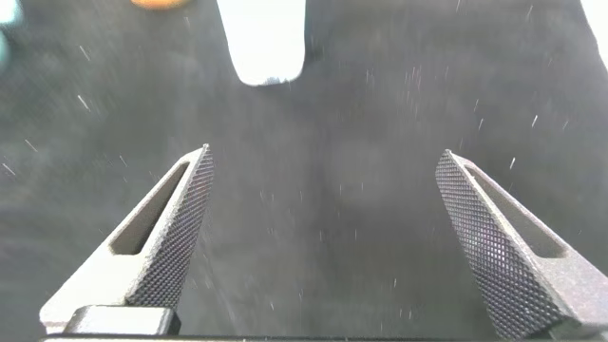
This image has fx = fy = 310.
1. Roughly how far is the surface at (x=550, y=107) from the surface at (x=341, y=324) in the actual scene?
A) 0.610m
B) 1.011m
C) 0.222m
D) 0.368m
C) 0.222m
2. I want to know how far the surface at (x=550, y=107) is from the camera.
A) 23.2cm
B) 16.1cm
A) 23.2cm
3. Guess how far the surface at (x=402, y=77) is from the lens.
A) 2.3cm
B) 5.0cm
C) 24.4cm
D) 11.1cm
C) 24.4cm
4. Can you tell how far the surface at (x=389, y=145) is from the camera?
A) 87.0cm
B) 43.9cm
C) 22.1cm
C) 22.1cm
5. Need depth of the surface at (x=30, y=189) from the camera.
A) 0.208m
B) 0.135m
A) 0.208m
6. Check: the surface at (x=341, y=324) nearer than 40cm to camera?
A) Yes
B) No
A) Yes
